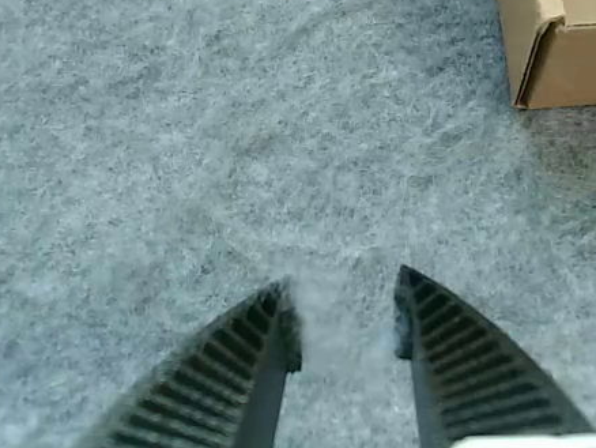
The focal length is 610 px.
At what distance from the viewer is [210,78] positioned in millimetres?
193

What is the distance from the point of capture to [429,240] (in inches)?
6.49

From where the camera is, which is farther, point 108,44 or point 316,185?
point 108,44

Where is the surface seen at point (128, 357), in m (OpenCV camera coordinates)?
(-0.045, 0.035, 0.168)

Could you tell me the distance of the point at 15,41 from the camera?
20.9 centimetres

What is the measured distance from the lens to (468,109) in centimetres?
17.6

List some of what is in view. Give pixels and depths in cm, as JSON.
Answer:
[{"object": "grey carpet", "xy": [105, 75], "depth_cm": 19.9}]

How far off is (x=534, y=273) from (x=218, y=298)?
84 mm

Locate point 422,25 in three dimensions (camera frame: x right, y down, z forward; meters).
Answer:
(0.039, -0.062, 0.188)

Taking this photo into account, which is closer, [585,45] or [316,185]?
[585,45]

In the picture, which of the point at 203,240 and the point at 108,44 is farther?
the point at 108,44

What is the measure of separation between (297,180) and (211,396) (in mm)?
88

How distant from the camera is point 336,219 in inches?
6.72

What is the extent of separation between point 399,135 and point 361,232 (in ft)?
0.103

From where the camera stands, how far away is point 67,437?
164 millimetres

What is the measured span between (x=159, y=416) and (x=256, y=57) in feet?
0.419

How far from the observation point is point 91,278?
177mm

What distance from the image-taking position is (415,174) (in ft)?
0.563
